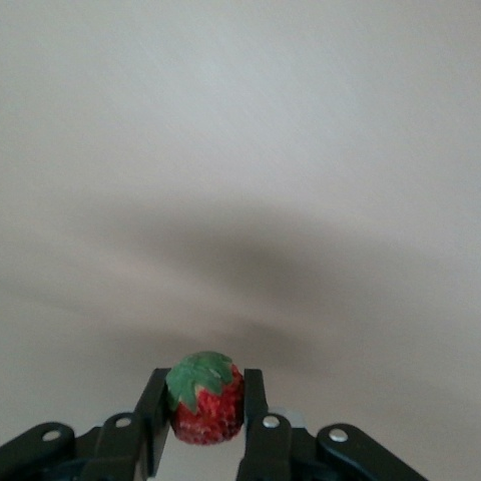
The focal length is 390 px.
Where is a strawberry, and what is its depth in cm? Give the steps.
Pixel: (204, 397)
Opposite edges: (204, 352), (204, 444)
Apparent size = 444 - 352 = 92 px
Real size ≈ 3.2 cm
Depth = focal length · real size / apparent size = 390 · 3.2 / 92 = 13.6 cm
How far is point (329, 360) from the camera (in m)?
0.247
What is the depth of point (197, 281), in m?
0.242
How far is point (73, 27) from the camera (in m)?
0.216
